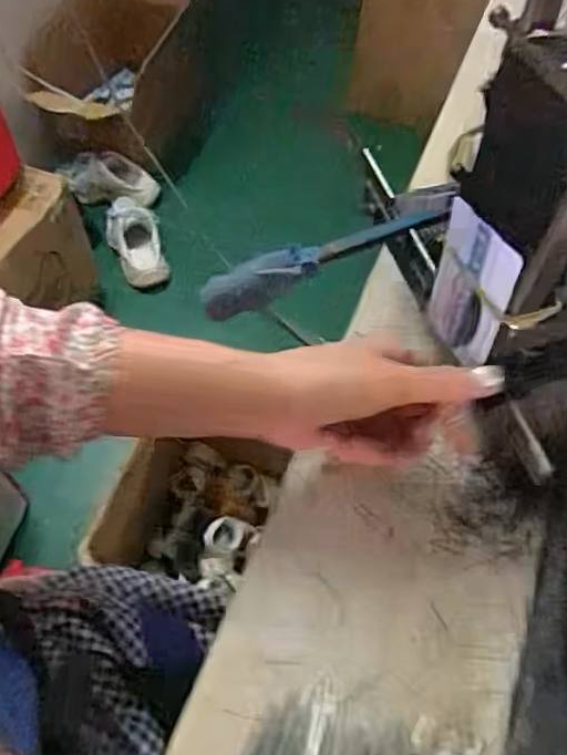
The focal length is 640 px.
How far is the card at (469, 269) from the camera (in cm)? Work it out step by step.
Edge pixels: (460, 194), (482, 364)
True span ≈ 8.9 cm
Span in pixels = sqrt((482 - 460)^2 + (364 - 194)^2) = 171 px
Depth = focal length * true span / span in pixels = 640 * 8.9 / 171 = 33.3 cm
